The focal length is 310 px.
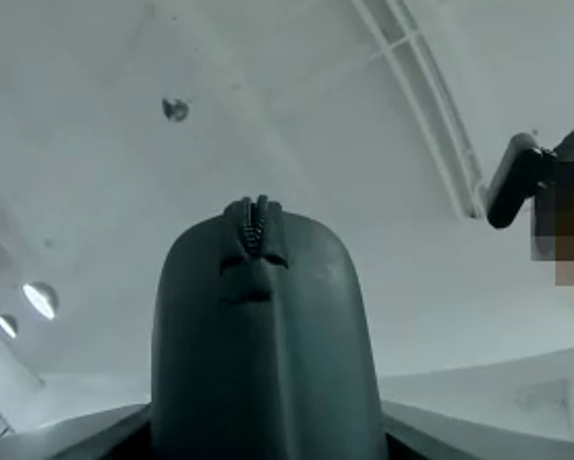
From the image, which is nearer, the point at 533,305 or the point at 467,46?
the point at 533,305

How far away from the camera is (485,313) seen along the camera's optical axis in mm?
1476

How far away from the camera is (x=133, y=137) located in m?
2.88

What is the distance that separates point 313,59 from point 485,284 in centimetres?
184.1

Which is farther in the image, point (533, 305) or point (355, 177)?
point (355, 177)

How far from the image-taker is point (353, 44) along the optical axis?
1973 millimetres

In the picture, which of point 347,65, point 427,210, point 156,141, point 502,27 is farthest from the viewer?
point 156,141

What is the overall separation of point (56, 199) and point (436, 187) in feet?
14.00

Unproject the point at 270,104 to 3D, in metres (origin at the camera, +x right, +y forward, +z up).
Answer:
(-0.119, 2.397, 0.992)

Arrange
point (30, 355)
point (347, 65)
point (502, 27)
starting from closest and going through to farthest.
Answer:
1. point (502, 27)
2. point (347, 65)
3. point (30, 355)

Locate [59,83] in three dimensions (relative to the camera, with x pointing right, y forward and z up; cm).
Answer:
(-237.7, 269.3, 161.6)

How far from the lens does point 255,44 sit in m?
2.19

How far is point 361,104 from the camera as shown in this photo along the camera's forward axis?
7.113 feet

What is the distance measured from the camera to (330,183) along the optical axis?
8.455 feet

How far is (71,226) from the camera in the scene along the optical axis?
362.8 cm

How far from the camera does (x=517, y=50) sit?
5.251ft

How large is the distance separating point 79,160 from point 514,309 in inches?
161.07

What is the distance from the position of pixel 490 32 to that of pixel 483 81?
0.31 metres

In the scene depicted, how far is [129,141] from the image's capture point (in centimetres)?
290.4

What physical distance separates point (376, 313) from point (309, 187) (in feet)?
3.98

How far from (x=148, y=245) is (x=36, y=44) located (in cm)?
262.5

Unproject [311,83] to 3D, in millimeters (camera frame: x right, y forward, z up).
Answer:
(194, 2214, 1072)

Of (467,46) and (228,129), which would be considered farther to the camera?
(228,129)
